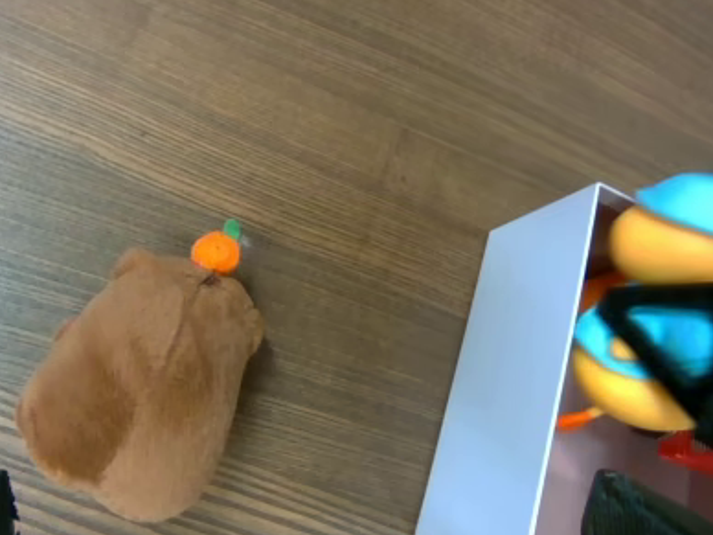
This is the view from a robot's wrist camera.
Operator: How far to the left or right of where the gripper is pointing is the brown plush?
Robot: Left: 63 millimetres
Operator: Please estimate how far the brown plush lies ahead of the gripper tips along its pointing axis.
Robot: 106 millimetres
